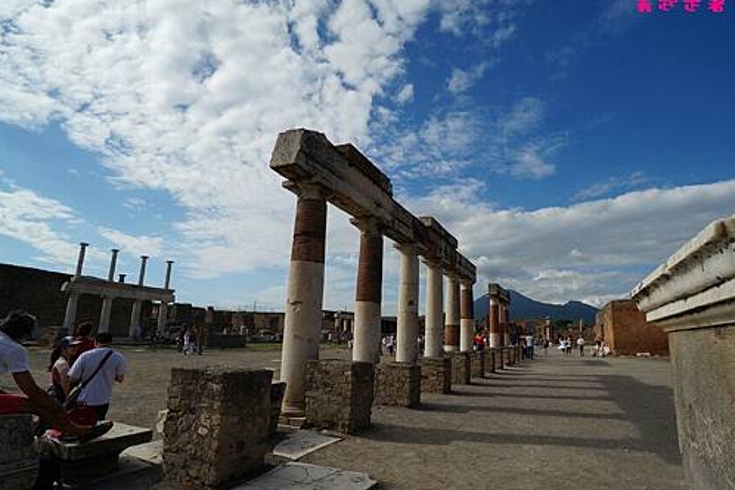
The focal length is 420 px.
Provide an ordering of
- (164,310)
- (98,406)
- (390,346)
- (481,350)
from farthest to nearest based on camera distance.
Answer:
(164,310)
(390,346)
(481,350)
(98,406)

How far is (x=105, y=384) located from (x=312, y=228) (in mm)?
3745

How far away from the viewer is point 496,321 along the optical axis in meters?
20.0

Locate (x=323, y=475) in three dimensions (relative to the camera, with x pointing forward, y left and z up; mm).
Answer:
(4165, 437, -2355)

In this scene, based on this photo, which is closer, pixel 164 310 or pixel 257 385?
pixel 257 385

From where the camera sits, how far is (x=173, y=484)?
4057 millimetres

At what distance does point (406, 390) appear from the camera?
8.30m

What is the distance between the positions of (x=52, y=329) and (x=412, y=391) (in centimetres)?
2602

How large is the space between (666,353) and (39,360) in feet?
110

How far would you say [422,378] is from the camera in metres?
10.7

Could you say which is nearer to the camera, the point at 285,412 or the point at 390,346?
the point at 285,412

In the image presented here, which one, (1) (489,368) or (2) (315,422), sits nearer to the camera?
(2) (315,422)

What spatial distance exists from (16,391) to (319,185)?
747cm

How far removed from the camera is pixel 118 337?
33.8m

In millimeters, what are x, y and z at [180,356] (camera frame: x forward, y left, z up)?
(20554, 9014, -5454)

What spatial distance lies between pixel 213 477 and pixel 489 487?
105 inches

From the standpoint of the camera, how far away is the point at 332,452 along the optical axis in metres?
5.20

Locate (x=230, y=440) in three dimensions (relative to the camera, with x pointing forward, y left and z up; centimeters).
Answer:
(406, 132, -191)

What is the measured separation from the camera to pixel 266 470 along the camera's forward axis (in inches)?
172

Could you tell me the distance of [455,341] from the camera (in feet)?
48.5

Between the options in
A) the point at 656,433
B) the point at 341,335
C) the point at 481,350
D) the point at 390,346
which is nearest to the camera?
the point at 656,433

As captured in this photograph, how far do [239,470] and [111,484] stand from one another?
3.93 feet

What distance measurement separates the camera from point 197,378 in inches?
168
